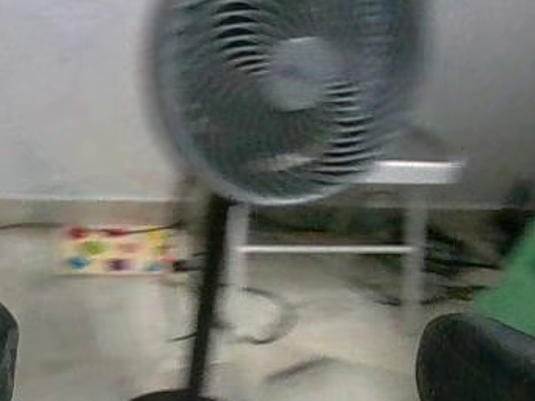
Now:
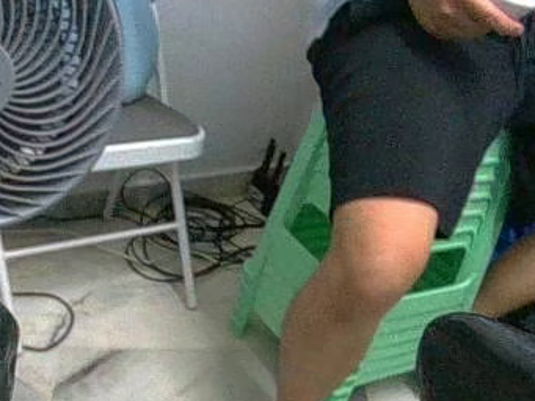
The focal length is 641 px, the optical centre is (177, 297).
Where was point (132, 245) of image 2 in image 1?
[361, 262]
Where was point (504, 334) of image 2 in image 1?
on the gripper
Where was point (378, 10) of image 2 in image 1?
out of view
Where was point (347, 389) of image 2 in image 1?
out of view
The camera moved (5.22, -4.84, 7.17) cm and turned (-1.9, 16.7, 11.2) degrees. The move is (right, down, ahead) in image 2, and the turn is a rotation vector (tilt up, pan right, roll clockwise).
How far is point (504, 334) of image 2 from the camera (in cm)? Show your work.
In image 1: it moves with the camera, so can't triangulate
Depth ≈ 8.8 cm
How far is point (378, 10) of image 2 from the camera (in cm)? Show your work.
In image 1: out of view, so can't triangulate
Depth ≈ 85.8 cm
